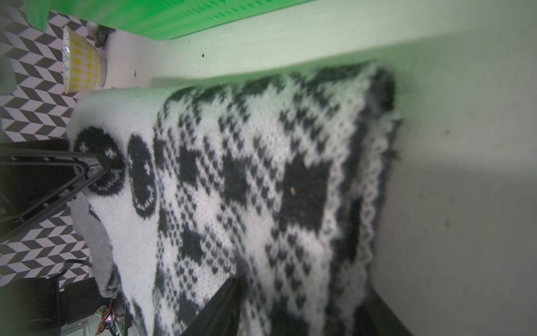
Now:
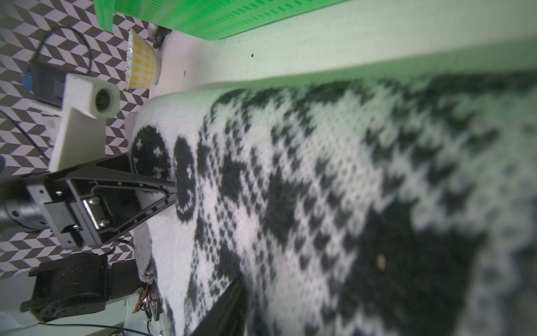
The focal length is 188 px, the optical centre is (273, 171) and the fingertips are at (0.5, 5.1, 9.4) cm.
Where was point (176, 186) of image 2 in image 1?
[133, 185]
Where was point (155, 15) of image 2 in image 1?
[96, 15]
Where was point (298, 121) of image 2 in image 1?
[237, 111]
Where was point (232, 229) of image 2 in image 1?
[192, 211]
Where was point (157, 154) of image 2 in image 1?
[110, 155]
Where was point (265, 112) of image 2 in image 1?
[212, 106]
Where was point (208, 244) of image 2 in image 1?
[172, 230]
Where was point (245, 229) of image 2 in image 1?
[206, 207]
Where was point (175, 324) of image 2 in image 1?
[145, 319]
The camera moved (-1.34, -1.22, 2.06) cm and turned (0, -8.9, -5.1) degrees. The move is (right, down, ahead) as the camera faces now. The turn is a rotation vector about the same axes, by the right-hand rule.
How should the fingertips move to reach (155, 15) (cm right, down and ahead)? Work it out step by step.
In image 1: (96, 15)
Lens distortion: small
Corrected for the turn = (96, 15) rotated by (0, 8.9, 5.1) degrees = (157, 20)
Shift in y = 20 - 15 = 5 px, too small to triangulate
Depth by eye: about 16.4 cm
Right of the camera: about -10.4 cm
Down from the camera: about -12.7 cm
Offset = (right, down, depth) - fingertips = (-10.4, -12.7, 16.4) - (0.5, 5.1, 9.4) = (-10.9, -17.8, 7.0) cm
Is that point where the fingertips would close? no
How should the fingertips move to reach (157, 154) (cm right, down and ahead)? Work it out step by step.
In image 1: (110, 155)
Lens distortion: small
Corrected for the turn = (110, 155) rotated by (0, 8.9, 5.1) degrees = (157, 145)
Shift in y = 145 - 154 = -9 px, too small to triangulate
Depth by eye: about 18.4 cm
Right of the camera = (x - centre x) * depth / focal length = (157 - 273) * 18.4 / 188 = -11.4 cm
Down from the camera = (y - centre y) * depth / focal length = (154 - 171) * 18.4 / 188 = -1.7 cm
Offset = (right, down, depth) - fingertips = (-11.4, -1.7, 18.4) - (0.5, 5.1, 9.4) = (-11.9, -6.8, 9.0) cm
Is that point where the fingertips would close? no
